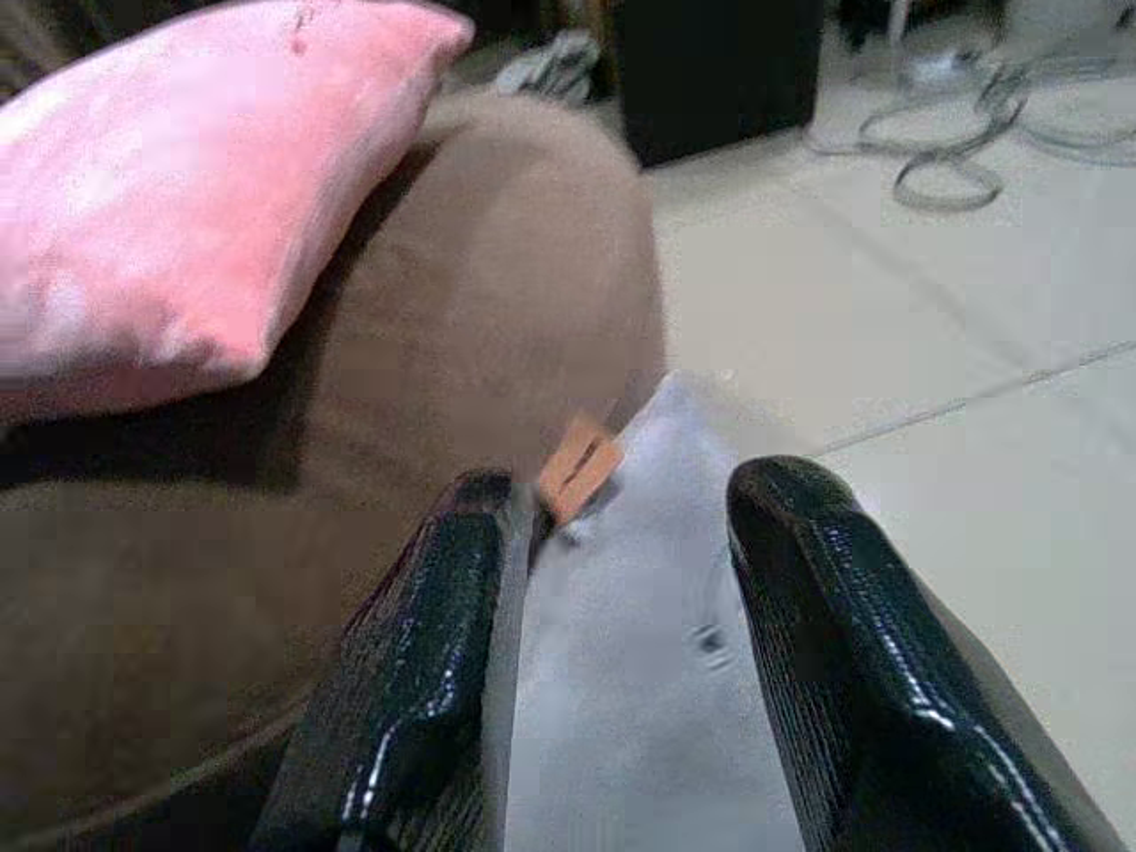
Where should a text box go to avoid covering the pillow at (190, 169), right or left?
right
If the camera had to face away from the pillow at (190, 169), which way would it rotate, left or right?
right
